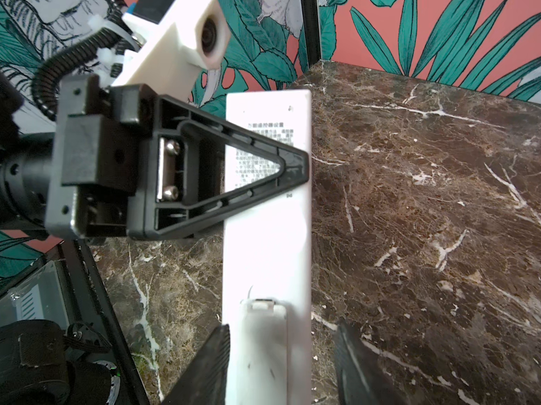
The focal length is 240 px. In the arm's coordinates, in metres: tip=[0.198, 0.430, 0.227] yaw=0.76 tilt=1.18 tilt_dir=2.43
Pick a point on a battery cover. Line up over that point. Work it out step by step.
Battery cover: pixel (263, 335)
Where the gripper would land: (292, 352)
Gap right in the image ≈ -0.013 m
Gap up in the image ≈ 0.007 m
Image right, in the arm's axes = (cos(yaw), sin(yaw)) = (cos(0.76), sin(0.76)) = (0.725, 0.689)
Image up, in the arm's axes = (-sin(yaw), cos(yaw)) = (-0.689, 0.725)
Move = gap right × image right + gap up × image up = -0.013 × (0.725, 0.689) + 0.007 × (-0.689, 0.725) = (-0.014, -0.004) m
New position = tip + move = (0.198, 0.430) + (-0.014, -0.004) = (0.184, 0.426) m
Length of the move = √((-0.014)² + (-0.004)²) = 0.015 m
Lined up to begin with (within 0.02 m)? 0.015 < 0.02, so yes
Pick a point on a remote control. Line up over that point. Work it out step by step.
Remote control: pixel (267, 247)
Where the gripper would land: (292, 352)
Gap right in the image ≈ -0.006 m
Gap up in the image ≈ 0.042 m
Image right, in the arm's axes = (cos(yaw), sin(yaw)) = (cos(0.76), sin(0.76)) = (0.725, 0.689)
Image up, in the arm's axes = (-sin(yaw), cos(yaw)) = (-0.689, 0.725)
Move = gap right × image right + gap up × image up = -0.006 × (0.725, 0.689) + 0.042 × (-0.689, 0.725) = (-0.033, 0.026) m
New position = tip + move = (0.198, 0.430) + (-0.033, 0.026) = (0.165, 0.456) m
Length of the move = √((-0.033)² + 0.026²) = 0.042 m
Lined up to begin with (within 0.02 m)? 0.042 ≥ 0.02, so no
